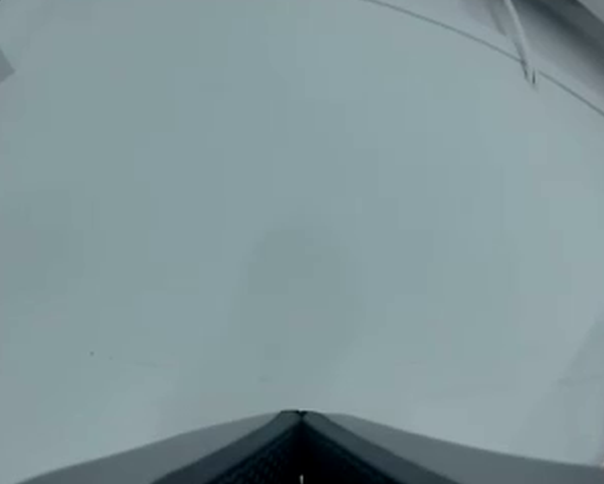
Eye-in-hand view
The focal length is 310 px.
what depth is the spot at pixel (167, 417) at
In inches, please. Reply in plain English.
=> Looking through the camera, the spot at pixel (167, 417) is about 18.5 inches away.
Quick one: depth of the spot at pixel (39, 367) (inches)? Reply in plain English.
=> Looking through the camera, the spot at pixel (39, 367) is about 17.5 inches away.
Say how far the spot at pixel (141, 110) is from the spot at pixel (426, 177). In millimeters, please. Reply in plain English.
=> As the crow flies, the spot at pixel (141, 110) to the spot at pixel (426, 177) is 681 millimeters.
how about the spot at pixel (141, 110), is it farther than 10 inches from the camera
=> Yes.
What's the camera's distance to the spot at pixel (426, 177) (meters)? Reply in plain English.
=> The spot at pixel (426, 177) has a depth from the camera of 0.706 meters.
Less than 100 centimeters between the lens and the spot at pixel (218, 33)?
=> Yes.
